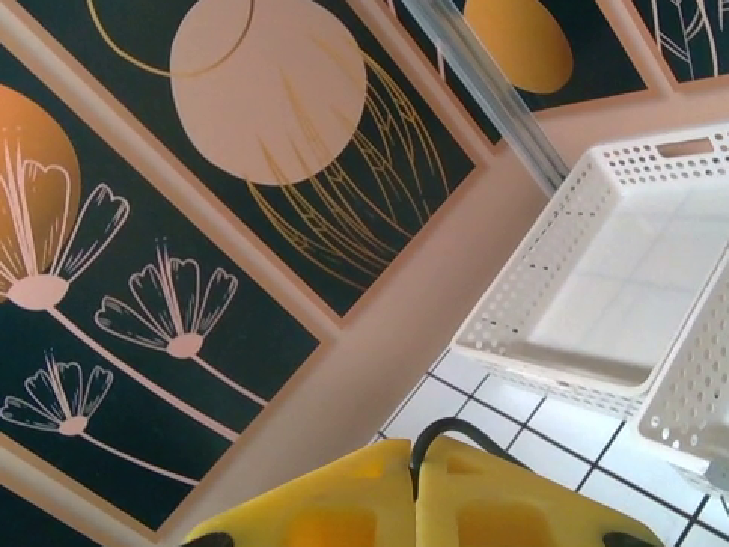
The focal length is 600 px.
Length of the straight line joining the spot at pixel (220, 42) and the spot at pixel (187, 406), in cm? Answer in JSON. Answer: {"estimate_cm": 44.8}
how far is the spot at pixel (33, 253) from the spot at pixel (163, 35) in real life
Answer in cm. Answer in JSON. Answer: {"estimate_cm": 28.7}
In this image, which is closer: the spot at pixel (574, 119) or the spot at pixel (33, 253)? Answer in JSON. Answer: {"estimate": "spot at pixel (33, 253)"}
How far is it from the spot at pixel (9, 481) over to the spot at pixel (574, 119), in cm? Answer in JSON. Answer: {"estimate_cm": 83.3}
